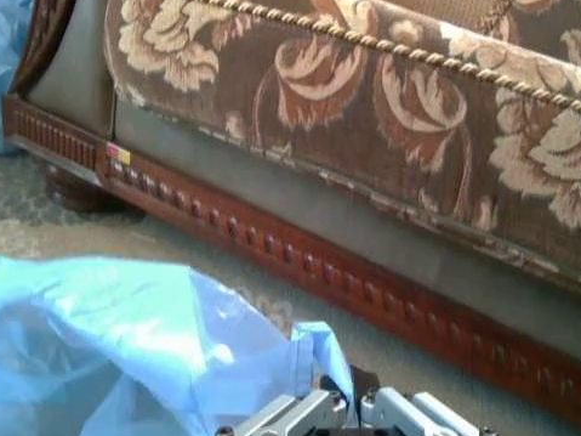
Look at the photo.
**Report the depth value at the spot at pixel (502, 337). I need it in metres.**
0.647 m

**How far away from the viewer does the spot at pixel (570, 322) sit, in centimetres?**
60.3 cm

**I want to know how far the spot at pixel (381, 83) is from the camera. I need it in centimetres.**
56.7 cm

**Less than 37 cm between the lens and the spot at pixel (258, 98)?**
No

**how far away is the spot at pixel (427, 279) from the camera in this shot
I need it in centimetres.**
68.0 cm

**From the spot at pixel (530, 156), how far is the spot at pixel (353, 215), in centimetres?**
28.7 cm

